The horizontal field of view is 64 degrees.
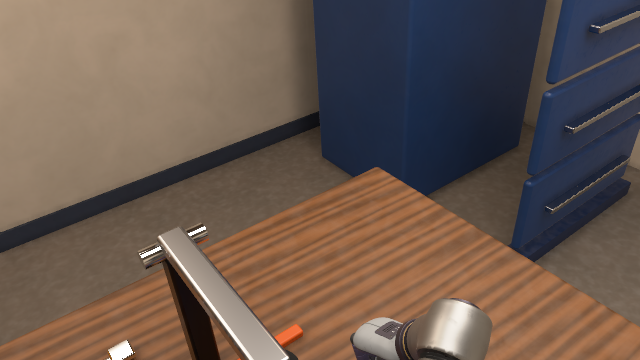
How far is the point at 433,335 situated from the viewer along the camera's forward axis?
567 millimetres

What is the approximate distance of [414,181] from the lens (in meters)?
2.831

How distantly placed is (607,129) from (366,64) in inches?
46.89

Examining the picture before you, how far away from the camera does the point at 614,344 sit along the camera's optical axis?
3.600 feet

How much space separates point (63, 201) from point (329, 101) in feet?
5.344

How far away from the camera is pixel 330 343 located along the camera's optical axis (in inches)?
44.80

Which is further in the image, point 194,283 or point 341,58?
point 341,58

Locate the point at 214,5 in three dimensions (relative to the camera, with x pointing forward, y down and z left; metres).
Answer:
(2.904, -0.996, 0.602)

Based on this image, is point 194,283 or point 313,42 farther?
point 313,42

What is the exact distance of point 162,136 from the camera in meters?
3.063

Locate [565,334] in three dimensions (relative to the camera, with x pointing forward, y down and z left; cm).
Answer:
(112.5, 34.2, -54.3)

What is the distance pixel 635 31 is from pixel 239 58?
2.089 metres

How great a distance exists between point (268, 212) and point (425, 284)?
176.0cm

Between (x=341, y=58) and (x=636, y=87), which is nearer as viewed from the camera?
(x=636, y=87)

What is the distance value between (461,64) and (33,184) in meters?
2.355

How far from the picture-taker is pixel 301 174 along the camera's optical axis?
3246 millimetres

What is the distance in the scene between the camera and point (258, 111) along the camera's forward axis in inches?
134.15

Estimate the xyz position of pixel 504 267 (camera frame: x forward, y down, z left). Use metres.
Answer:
(1.303, 0.224, -0.473)

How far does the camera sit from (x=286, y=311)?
48.07 inches

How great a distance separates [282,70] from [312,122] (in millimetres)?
494

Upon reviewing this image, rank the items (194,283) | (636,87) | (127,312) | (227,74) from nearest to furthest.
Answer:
1. (194,283)
2. (127,312)
3. (636,87)
4. (227,74)

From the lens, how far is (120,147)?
2934mm

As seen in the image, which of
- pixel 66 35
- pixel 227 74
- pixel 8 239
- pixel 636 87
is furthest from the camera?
pixel 227 74
